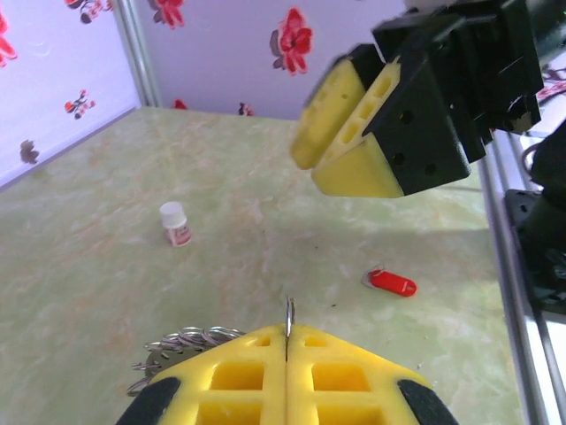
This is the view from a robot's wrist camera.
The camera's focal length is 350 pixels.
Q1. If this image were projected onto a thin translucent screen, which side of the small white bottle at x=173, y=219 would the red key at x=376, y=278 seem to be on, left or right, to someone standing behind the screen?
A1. left

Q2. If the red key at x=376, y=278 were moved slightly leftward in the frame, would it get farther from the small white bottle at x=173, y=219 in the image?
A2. no

